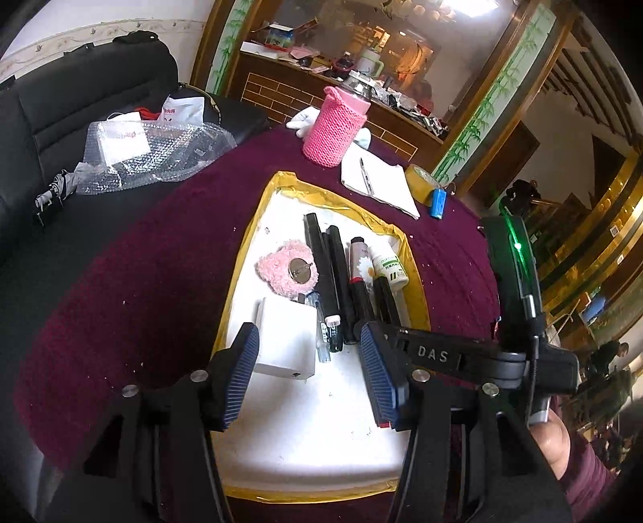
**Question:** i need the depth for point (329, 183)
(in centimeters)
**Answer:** The depth is 38.6 cm.

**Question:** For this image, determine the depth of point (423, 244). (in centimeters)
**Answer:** Point (423, 244) sits about 39.7 cm away.

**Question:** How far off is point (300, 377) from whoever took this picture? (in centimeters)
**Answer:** That's 16.8 cm.

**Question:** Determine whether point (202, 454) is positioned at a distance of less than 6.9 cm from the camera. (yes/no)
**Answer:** Yes.

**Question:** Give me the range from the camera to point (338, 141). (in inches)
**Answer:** It's 15.0 in away.

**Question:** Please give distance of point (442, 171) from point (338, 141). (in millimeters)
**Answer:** approx 1229 mm

